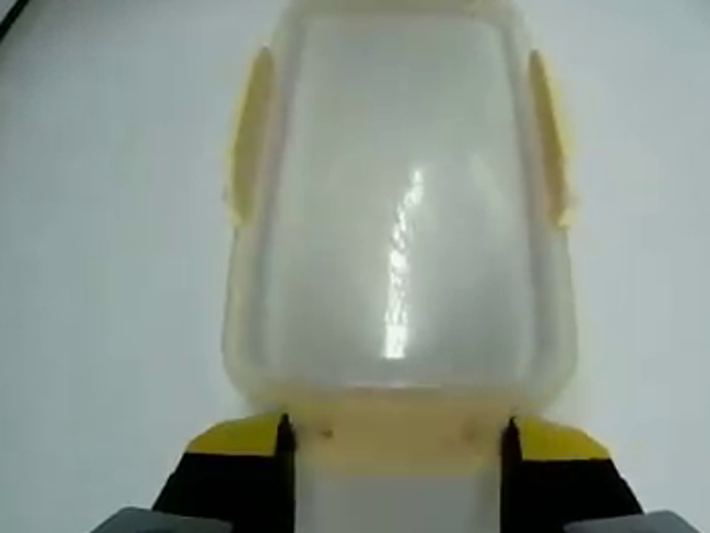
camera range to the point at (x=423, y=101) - 152 mm
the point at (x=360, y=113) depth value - 152 mm
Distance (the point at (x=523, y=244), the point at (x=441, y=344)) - 43 mm
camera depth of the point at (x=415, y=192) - 143 mm
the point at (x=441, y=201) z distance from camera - 141 mm
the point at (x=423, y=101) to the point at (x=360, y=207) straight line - 49 mm
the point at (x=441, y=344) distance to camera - 128 mm
